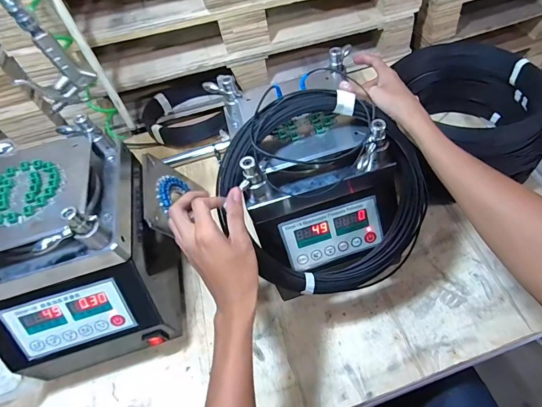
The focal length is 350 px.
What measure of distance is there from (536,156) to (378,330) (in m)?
0.435

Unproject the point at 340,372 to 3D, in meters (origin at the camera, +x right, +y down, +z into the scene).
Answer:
(0.117, 0.271, 0.569)

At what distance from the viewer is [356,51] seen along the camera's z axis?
1.065m

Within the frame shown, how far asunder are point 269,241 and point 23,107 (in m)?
0.836

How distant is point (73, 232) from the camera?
477 millimetres

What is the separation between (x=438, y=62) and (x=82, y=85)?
0.693 m

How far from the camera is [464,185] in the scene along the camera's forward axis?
0.371 metres

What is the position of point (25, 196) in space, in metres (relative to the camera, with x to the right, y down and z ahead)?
(-0.317, -0.011, 0.523)

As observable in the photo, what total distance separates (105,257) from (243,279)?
0.204 meters

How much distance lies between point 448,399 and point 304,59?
94.4 centimetres

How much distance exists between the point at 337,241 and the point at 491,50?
0.538 meters

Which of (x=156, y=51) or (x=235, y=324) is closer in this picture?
(x=235, y=324)

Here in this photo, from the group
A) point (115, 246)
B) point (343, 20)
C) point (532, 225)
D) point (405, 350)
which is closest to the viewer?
point (532, 225)

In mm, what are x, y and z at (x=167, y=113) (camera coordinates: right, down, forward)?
(-283, -257, 1050)

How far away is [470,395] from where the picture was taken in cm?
56.6

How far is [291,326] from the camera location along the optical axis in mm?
628

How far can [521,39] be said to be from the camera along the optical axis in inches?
44.55

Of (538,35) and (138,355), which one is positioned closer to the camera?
(138,355)

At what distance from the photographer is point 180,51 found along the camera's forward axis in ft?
3.375

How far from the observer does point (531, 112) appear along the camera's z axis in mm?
658

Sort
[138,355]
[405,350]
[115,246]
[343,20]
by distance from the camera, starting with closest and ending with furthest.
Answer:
[115,246] → [405,350] → [138,355] → [343,20]

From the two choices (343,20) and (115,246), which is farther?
(343,20)

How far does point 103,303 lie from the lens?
554 mm
